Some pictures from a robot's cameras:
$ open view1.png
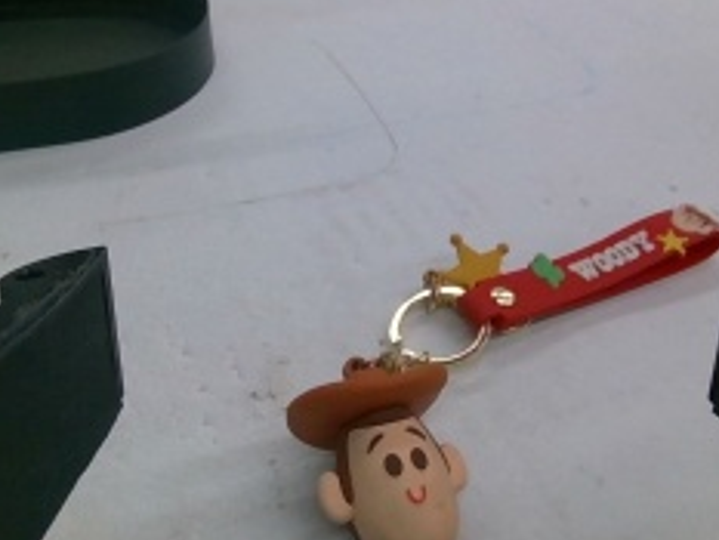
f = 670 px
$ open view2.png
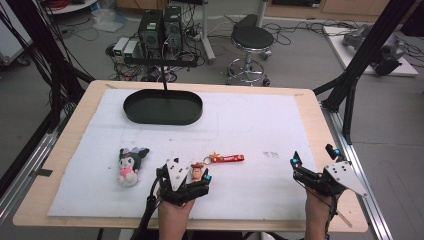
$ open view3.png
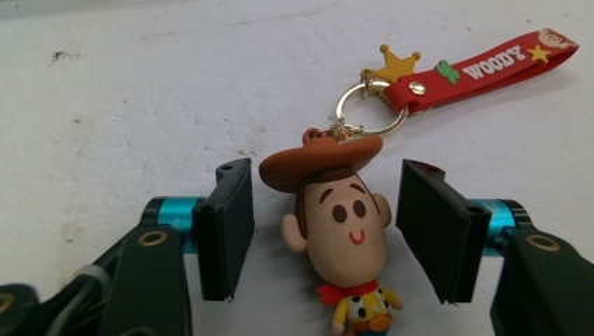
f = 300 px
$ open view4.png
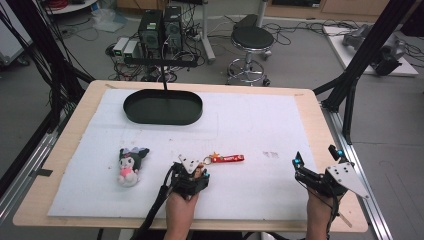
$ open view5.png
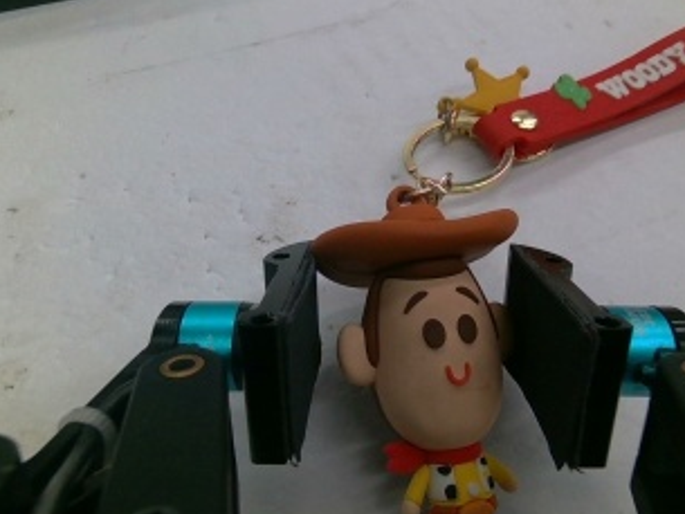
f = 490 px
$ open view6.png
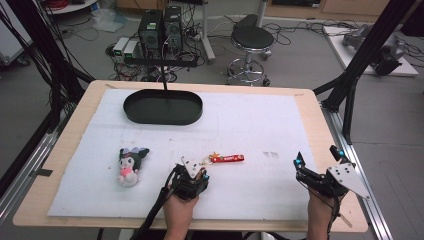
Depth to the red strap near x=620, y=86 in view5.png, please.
Relative to the camera, the red strap near x=620, y=86 in view5.png sits at a depth of 0.142 meters.

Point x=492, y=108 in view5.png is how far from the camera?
The image puts point x=492, y=108 in view5.png at a depth of 0.144 meters.

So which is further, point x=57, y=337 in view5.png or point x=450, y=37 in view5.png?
Of point x=57, y=337 in view5.png and point x=450, y=37 in view5.png, the camera is farther from point x=450, y=37 in view5.png.

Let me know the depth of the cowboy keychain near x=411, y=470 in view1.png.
The image puts the cowboy keychain near x=411, y=470 in view1.png at a depth of 0.144 meters.

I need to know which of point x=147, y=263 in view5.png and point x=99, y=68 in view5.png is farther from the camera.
Comparing point x=99, y=68 in view5.png and point x=147, y=263 in view5.png, the more distant object is point x=99, y=68 in view5.png.

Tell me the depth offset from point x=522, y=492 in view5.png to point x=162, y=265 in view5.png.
Point x=162, y=265 in view5.png is more remote from the camera than point x=522, y=492 in view5.png by 0.034 meters.

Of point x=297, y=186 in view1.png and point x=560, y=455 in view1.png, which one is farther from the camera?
When point x=560, y=455 in view1.png and point x=297, y=186 in view1.png are compared by camera distance, the farther is point x=297, y=186 in view1.png.

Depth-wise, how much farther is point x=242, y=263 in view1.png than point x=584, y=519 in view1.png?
Depth-wise, point x=242, y=263 in view1.png exceeds point x=584, y=519 in view1.png by 0.059 meters.

